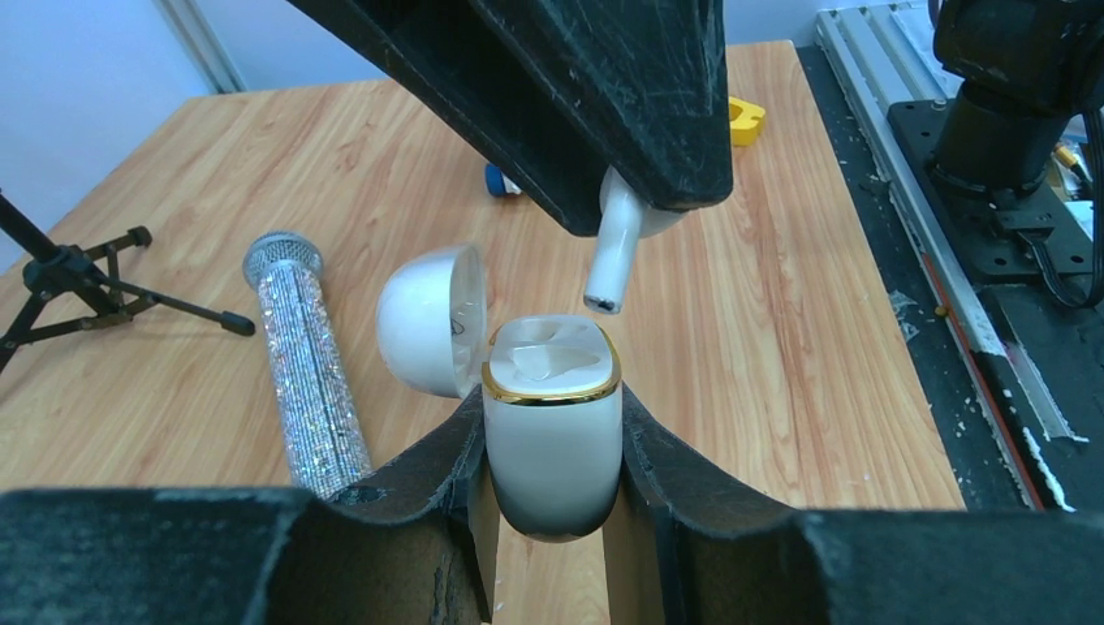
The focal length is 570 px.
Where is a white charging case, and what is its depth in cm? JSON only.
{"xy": [546, 365], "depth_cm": 8.4}
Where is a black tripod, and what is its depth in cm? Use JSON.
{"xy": [59, 272], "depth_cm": 36.6}
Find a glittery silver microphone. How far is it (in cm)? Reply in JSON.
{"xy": [323, 439], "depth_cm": 28.3}
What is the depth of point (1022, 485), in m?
0.268
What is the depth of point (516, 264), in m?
0.404
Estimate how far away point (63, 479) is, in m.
0.335
